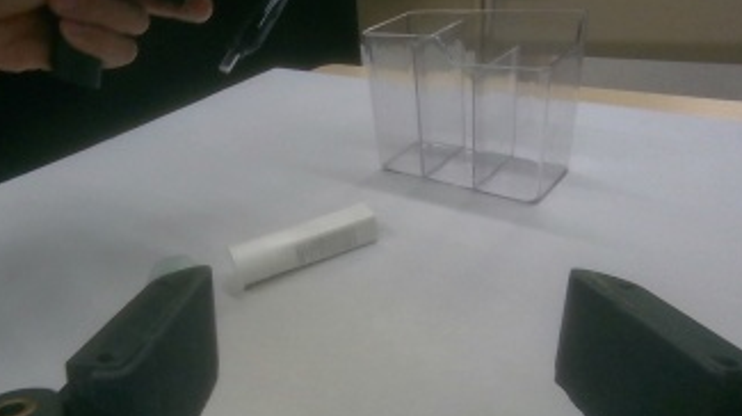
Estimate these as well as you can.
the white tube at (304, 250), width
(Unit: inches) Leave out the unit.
0.9
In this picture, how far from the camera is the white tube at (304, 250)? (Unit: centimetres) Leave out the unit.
28.9
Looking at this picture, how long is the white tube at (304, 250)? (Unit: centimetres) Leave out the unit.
8.9
